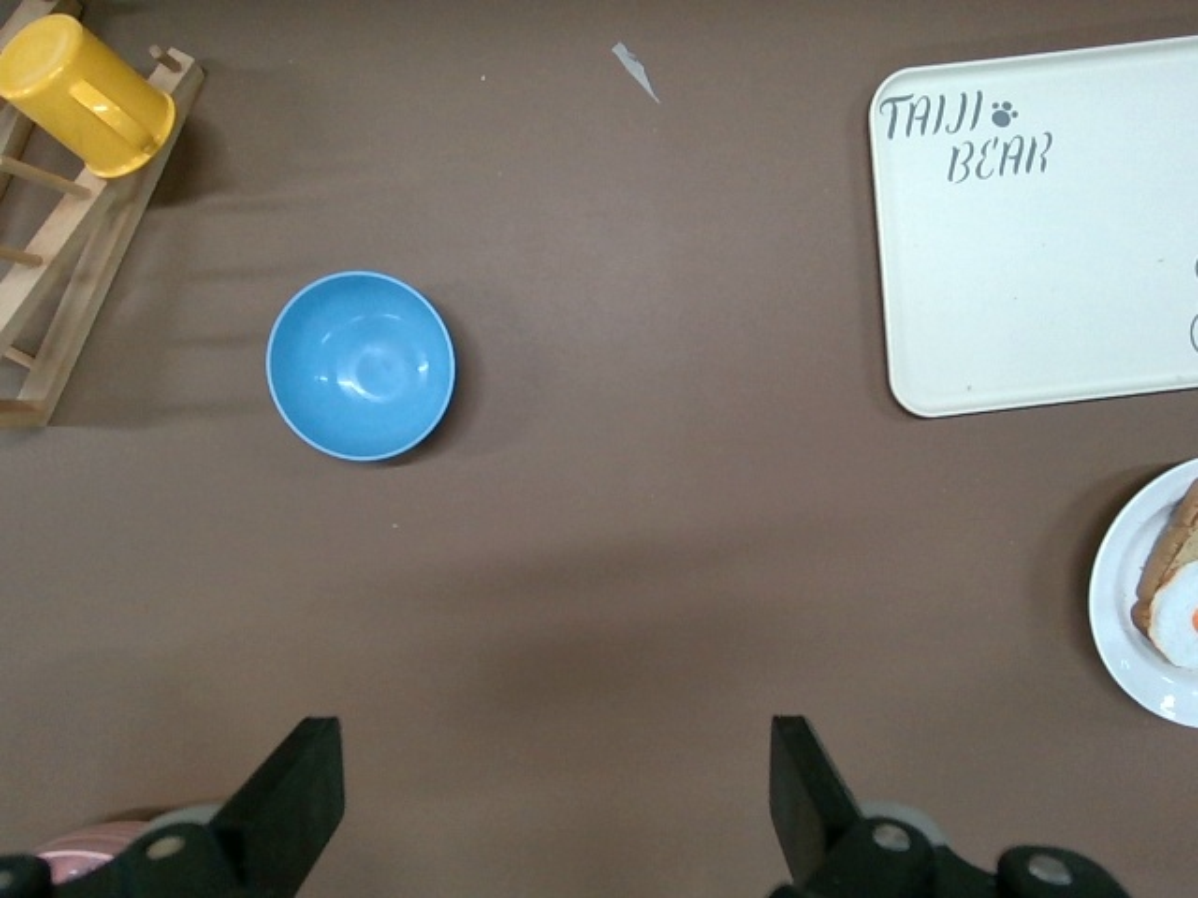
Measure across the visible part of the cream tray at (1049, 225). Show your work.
Actual size ≈ 26.8 cm
Edges: (1029, 55), (1058, 403)
Apparent size = √((1058 - 1029)² + (403 - 55)²) = 349 px
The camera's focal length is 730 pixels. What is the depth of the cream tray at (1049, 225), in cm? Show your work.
Distance = focal length · actual size / apparent size = 730 · 26.8 / 349 = 56.1 cm
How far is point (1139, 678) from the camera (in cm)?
57.7
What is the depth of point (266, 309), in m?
0.564
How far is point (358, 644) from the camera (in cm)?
58.8
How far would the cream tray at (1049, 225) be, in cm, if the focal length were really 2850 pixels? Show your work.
Distance = focal length · actual size / apparent size = 2850 · 26.8 / 349 = 218.9 cm
